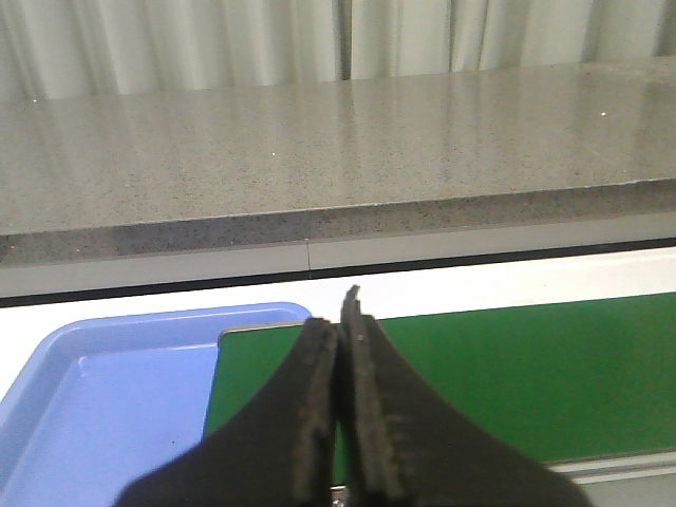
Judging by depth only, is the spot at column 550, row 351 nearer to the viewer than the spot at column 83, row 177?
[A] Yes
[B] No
A

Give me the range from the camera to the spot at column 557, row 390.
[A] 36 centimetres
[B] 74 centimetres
A

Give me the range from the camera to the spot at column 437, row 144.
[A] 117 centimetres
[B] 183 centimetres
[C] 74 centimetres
C

